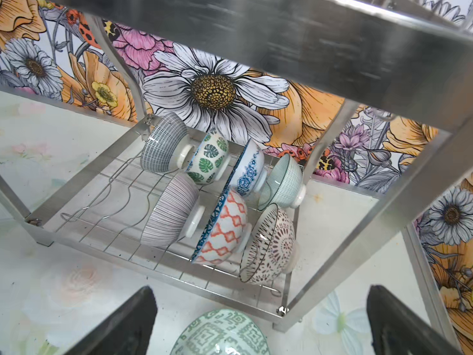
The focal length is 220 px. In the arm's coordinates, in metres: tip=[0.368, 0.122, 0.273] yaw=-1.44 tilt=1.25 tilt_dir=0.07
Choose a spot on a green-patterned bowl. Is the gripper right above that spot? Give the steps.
Green-patterned bowl: at (223, 334)
Where the gripper would land: below the picture
Error right in the picture ≈ 0.000 m
Error up in the picture ≈ 0.029 m
Picture right, in the arm's axes = (cos(yaw), sin(yaw)) = (cos(-1.44), sin(-1.44)) = (0.130, -0.991)
Picture up, in the arm's axes = (-sin(yaw), cos(yaw)) = (0.991, 0.130)
Move = error right * picture right + error up * picture up = 0.000 * (0.130, -0.991) + 0.029 * (0.991, 0.130) = (0.029, 0.004) m
Goal = tip + move = (0.368, 0.122) + (0.029, 0.004) = (0.397, 0.126) m
Length of the move = sqrt(0.029^2 + 0.004^2) = 0.029 m
Lined up (within 0.02 m)? 0.029 >= 0.02, so no
